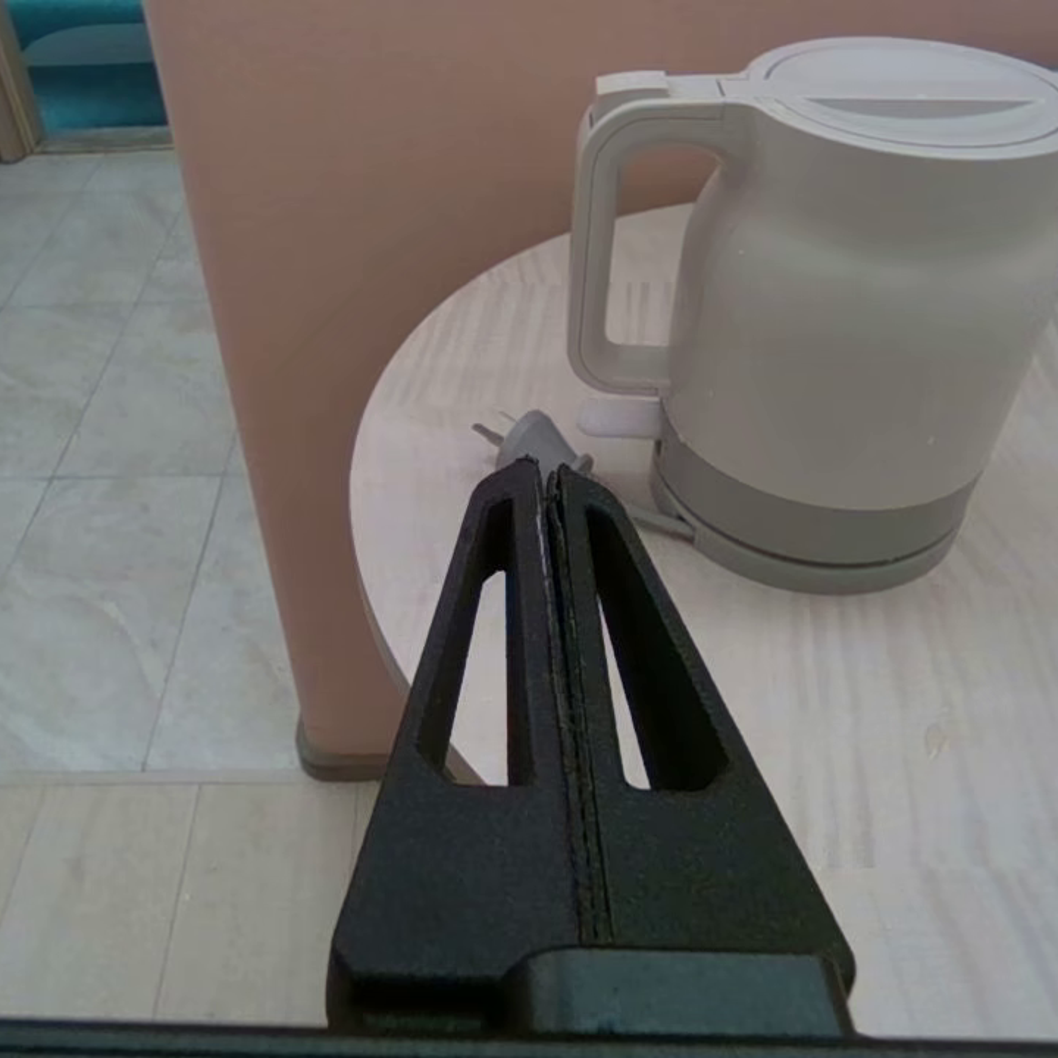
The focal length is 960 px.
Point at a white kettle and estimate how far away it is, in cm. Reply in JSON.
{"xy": [872, 259], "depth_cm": 32.3}
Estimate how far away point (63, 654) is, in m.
1.366
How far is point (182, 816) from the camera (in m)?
1.178
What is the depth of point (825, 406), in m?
0.356
